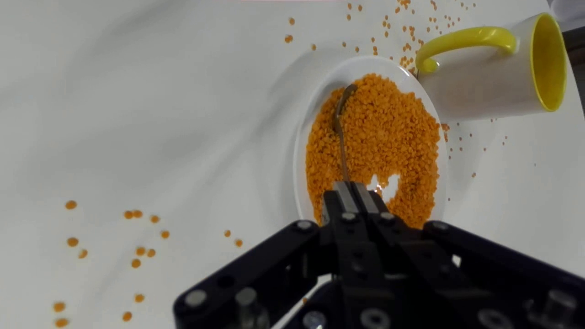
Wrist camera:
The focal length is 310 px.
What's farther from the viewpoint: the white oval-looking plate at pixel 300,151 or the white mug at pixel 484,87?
the white mug

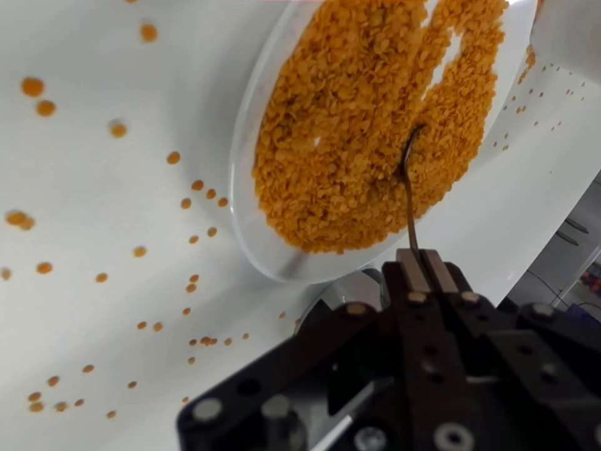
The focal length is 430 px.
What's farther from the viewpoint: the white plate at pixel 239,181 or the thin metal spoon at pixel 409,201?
the thin metal spoon

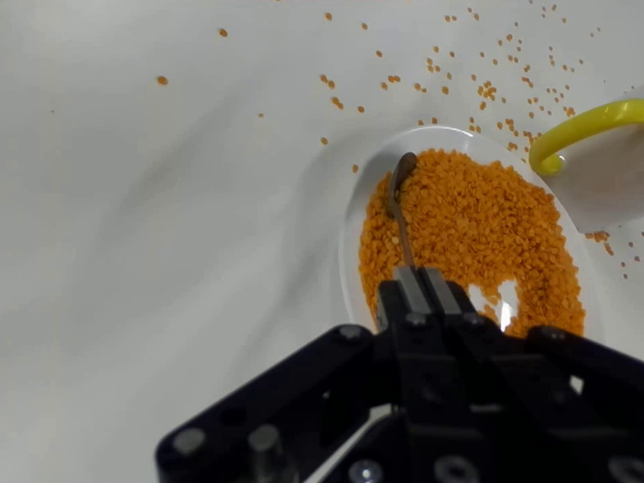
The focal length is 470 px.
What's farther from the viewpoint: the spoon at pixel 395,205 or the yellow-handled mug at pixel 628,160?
the yellow-handled mug

